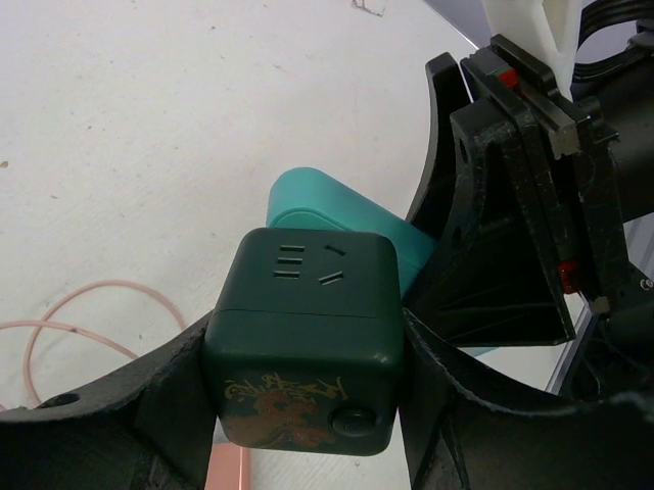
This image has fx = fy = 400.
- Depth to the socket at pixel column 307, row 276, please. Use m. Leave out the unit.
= 0.122
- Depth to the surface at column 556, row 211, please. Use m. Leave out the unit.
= 0.117
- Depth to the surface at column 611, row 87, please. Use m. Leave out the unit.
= 0.126
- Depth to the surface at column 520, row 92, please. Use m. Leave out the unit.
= 0.118
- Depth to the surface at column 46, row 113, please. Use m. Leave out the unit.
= 0.345
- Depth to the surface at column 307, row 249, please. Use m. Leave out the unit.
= 0.131
